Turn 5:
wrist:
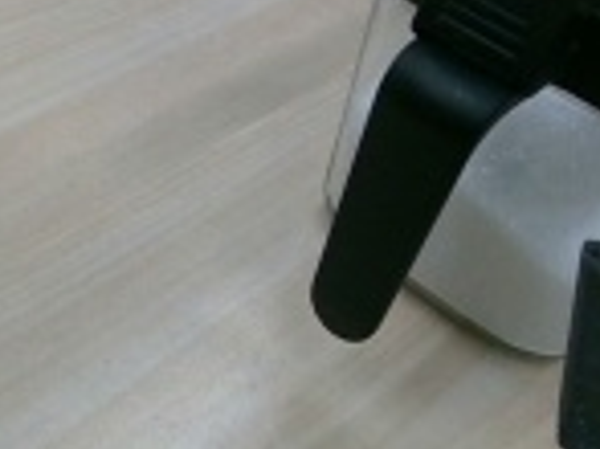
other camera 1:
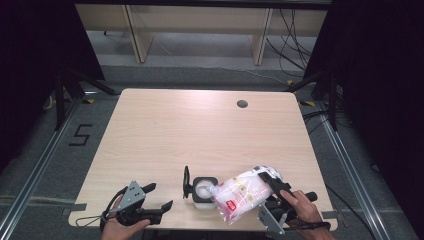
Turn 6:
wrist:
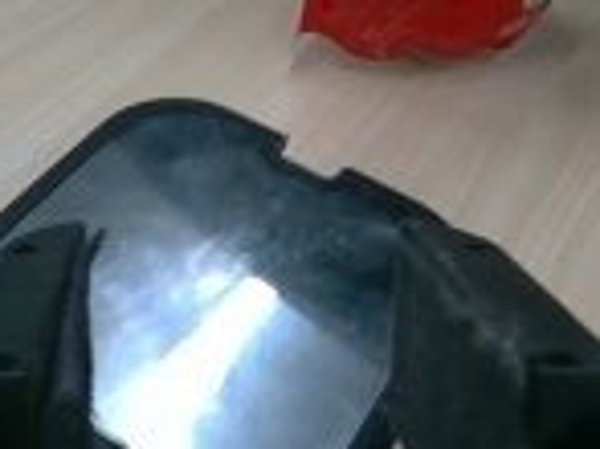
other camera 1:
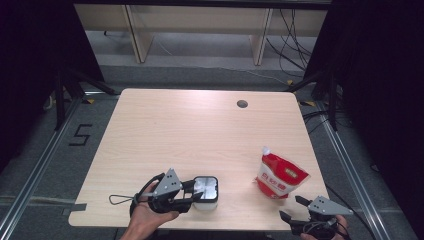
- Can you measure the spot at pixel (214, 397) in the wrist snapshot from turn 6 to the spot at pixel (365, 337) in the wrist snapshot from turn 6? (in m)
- Approximately 0.027 meters.
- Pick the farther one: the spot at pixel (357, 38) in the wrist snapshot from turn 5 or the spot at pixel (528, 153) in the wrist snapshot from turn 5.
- The spot at pixel (357, 38) in the wrist snapshot from turn 5.
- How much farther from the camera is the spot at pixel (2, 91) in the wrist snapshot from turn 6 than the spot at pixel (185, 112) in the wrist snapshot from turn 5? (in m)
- 0.050 meters.
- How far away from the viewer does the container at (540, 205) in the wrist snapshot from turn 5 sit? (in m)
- Approximately 0.178 meters.
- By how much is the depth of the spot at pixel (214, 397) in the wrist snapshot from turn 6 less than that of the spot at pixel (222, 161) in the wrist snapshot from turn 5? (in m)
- 0.097 meters.
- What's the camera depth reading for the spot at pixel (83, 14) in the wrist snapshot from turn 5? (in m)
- Approximately 0.266 meters.
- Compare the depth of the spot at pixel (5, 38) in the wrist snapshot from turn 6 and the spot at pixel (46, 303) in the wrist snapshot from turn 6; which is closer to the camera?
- The spot at pixel (46, 303) in the wrist snapshot from turn 6.
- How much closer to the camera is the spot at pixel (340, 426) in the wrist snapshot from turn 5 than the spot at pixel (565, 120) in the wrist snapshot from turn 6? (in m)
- 0.148 meters.
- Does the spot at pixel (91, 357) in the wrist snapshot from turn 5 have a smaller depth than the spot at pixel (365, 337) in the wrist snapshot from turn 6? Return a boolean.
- False
